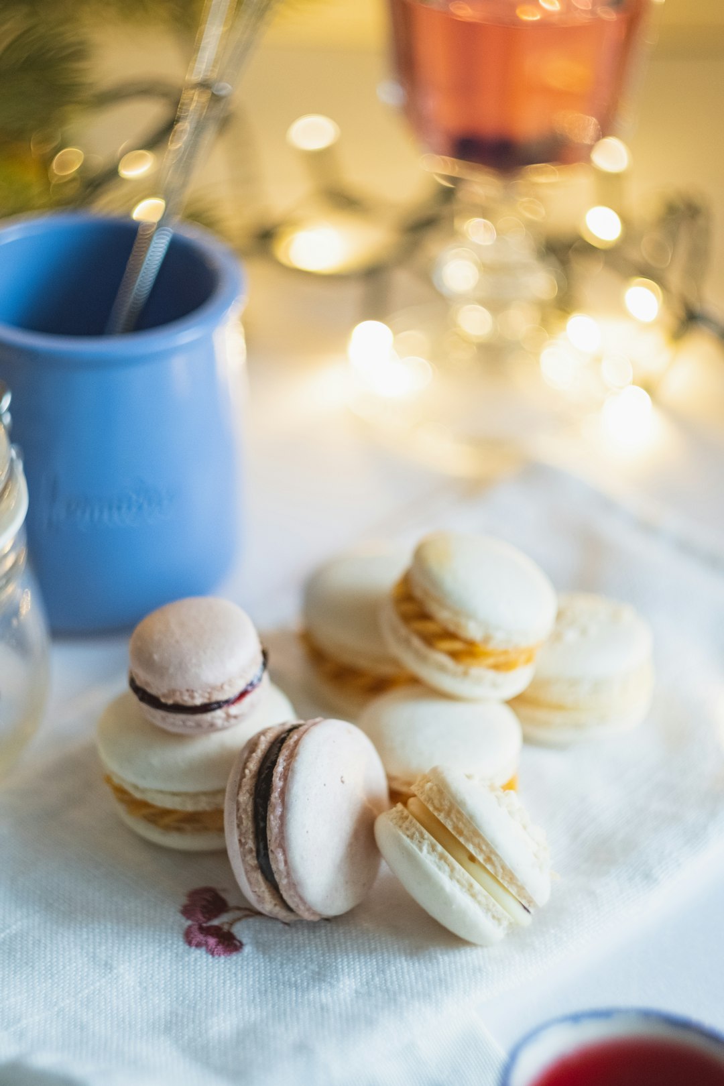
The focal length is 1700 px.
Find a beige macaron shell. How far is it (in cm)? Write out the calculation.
Position in the image: (175, 751)
Edges: (101, 760), (292, 717)
Size in pixels = sqrt((292 - 101)^2 + (760 - 717)^2) = 196 px
Real size ≈ 4.6 cm
Distance = focal length * real size / size in pixels = 1700 * 4.6 / 196 = 39.9 cm
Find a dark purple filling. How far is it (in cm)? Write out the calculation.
Position in the image: (263, 805)
Edges: (265, 879), (278, 735)
Size in pixels = sqrt((278 - 265)^2 + (879 - 735)^2) = 145 px
Real size ≈ 3.2 cm
Distance = focal length * real size / size in pixels = 1700 * 3.2 / 145 = 37.5 cm
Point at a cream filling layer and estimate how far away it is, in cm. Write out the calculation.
Position in the image: (453, 639)
Edges: (393, 605), (527, 666)
Size in pixels = sqrt((527 - 393)^2 + (666 - 605)^2) = 147 px
Real size ≈ 3.6 cm
Distance = focal length * real size / size in pixels = 1700 * 3.6 / 147 = 41.6 cm
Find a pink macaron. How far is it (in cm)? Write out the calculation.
Position in the image: (305, 818)
Edges: (292, 920), (316, 720)
Size in pixels = sqrt((316 - 292)^2 + (920 - 720)^2) = 201 px
Real size ≈ 4.4 cm
Distance = focal length * real size / size in pixels = 1700 * 4.4 / 201 = 37.2 cm
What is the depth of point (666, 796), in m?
0.423
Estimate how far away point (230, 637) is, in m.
0.395
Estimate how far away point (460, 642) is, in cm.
41.8
